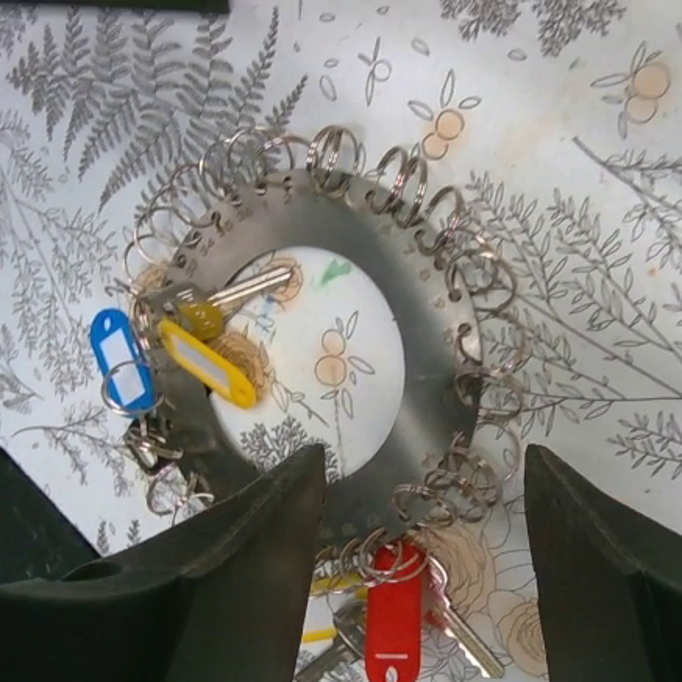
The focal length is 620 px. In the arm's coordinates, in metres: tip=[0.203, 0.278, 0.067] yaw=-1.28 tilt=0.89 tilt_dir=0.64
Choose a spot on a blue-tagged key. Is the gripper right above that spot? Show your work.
Blue-tagged key: pixel (117, 359)
Spot straight below the gripper: (487, 433)
Offset right in the image ≈ -0.160 m
Offset up in the image ≈ 0.023 m
Image right, in the arm's axes = (cos(yaw), sin(yaw)) = (cos(-1.28), sin(-1.28)) = (0.287, -0.958)
Image up, in the arm's axes = (-sin(yaw), cos(yaw)) = (0.958, 0.287)
Move = offset right × image right + offset up × image up = -0.160 × (0.287, -0.958) + 0.023 × (0.958, 0.287) = (-0.024, 0.160) m
Target = tip + move = (0.203, 0.278) + (-0.024, 0.160) = (0.179, 0.438) m
Distance to move = √((-0.024)² + 0.160²) = 0.162 m
Lined up (within 0.02 m)? 0.162 ≥ 0.02, so no
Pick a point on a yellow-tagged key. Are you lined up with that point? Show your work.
Yellow-tagged key: pixel (211, 364)
Spot straight below the gripper: (487, 433)
Offset right in the image ≈ -0.100 m
Offset up in the image ≈ 0.022 m
Image right, in the arm's axes = (cos(yaw), sin(yaw)) = (cos(-1.28), sin(-1.28)) = (0.287, -0.958)
Image up, in the arm's axes = (-sin(yaw), cos(yaw)) = (0.958, 0.287)
Move = offset right × image right + offset up × image up = -0.100 × (0.287, -0.958) + 0.022 × (0.958, 0.287) = (-0.008, 0.102) m
Target = tip + move = (0.203, 0.278) + (-0.008, 0.102) = (0.195, 0.380) m
Distance to move = √((-0.008)² + 0.102²) = 0.102 m
Lined up (within 0.02 m)? 0.102 ≥ 0.02, so no
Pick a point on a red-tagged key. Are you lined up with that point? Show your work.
Red-tagged key: pixel (392, 632)
Spot straight below the gripper: (487, 433)
Offset right in the image ≈ -0.025 m
Offset up in the image ≈ -0.062 m
Image right, in the arm's axes = (cos(yaw), sin(yaw)) = (cos(-1.28), sin(-1.28)) = (0.287, -0.958)
Image up, in the arm's axes = (-sin(yaw), cos(yaw)) = (0.958, 0.287)
Move = offset right × image right + offset up × image up = -0.025 × (0.287, -0.958) + (-0.062) × (0.958, 0.287) = (-0.067, 0.006) m
Target = tip + move = (0.203, 0.278) + (-0.067, 0.006) = (0.136, 0.284) m
Distance to move = √((-0.067)² + 0.006²) = 0.067 m
Lined up (within 0.02 m)? 0.067 ≥ 0.02, so no
